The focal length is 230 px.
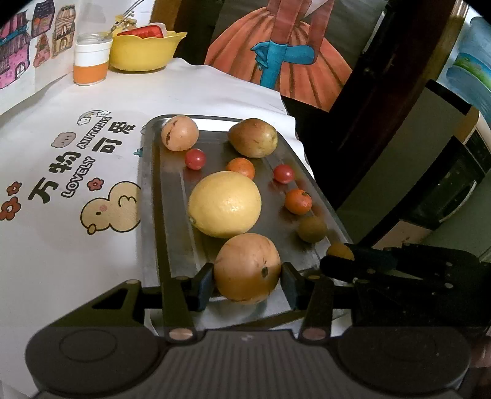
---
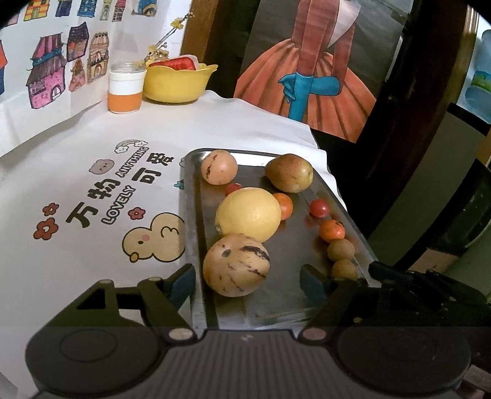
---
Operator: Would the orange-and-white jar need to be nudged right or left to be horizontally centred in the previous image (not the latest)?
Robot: Right.
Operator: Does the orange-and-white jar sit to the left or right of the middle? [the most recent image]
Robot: Left.
